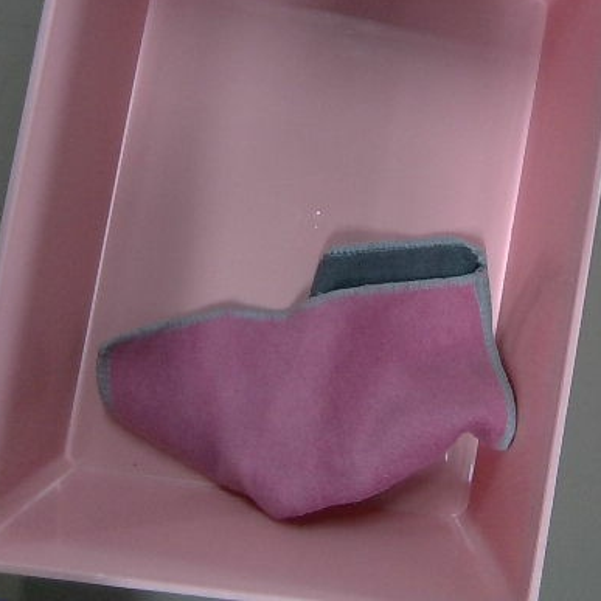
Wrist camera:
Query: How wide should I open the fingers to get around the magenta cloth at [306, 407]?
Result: about 4.0 inches
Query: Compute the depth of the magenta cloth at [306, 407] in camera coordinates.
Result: about 14.4 inches
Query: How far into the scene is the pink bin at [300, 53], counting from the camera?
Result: about 16.0 inches
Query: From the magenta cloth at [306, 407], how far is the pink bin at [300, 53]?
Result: about 7.7 inches
